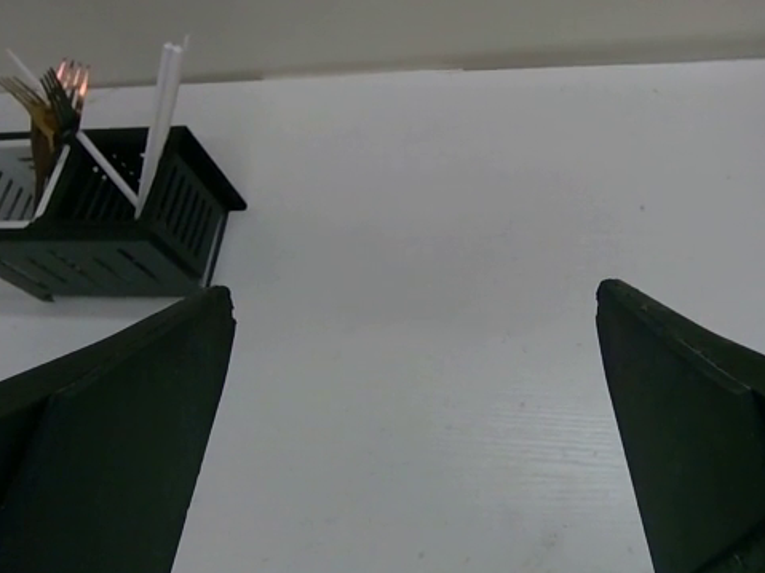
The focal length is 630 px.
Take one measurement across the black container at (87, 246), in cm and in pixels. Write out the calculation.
Physical span ≈ 13.8 cm
Edges: (77, 143), (104, 296)
Span in the image = √((104 − 77)² + (296 − 143)²) = 155 px
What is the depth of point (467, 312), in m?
0.534
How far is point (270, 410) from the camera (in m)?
0.516
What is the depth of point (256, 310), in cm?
56.3
